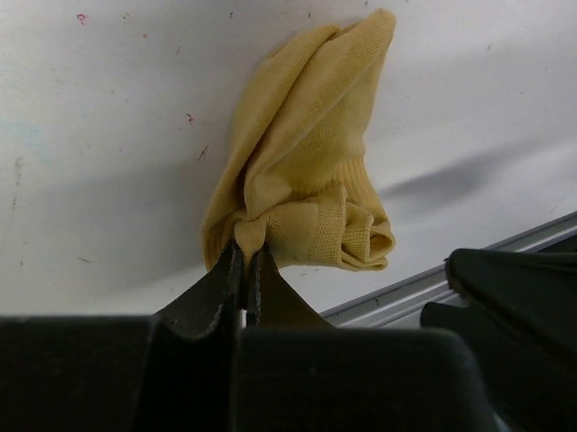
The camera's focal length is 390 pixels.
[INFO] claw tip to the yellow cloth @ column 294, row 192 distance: 0.028 m
